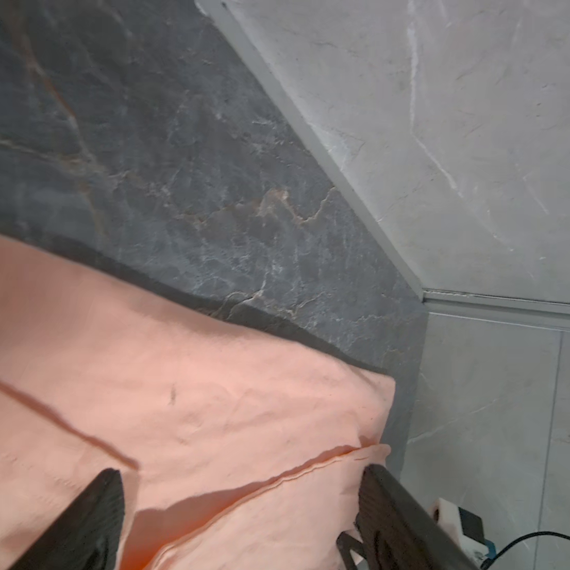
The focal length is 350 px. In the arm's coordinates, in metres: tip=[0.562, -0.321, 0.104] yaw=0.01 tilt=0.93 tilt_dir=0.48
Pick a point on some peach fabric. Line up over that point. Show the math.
Peach fabric: pixel (214, 406)
Going straight down, the gripper lands at: (90, 415)
Offset right in the image ≈ 0.072 m
Offset up in the image ≈ -0.018 m (measured parallel to the ground, though from here the point appears above the landing spot)
Image right, in the arm's axes = (cos(yaw), sin(yaw)) = (cos(0.01), sin(0.01)) = (1.000, 0.010)
Image up, in the arm's axes = (-sin(yaw), cos(yaw)) = (-0.010, 1.000)
Move = offset right · image right + offset up · image up = 0.072 · (1.000, 0.010) + (-0.018) · (-0.010, 1.000) = (0.072, -0.017) m
Goal = tip + move = (0.562, -0.321) + (0.072, -0.017) = (0.634, -0.338) m
Length of the move = √(0.072² + (-0.017)²) = 0.074 m
Lined up before moving (within 0.02 m)? 0.074 ≥ 0.02, so no
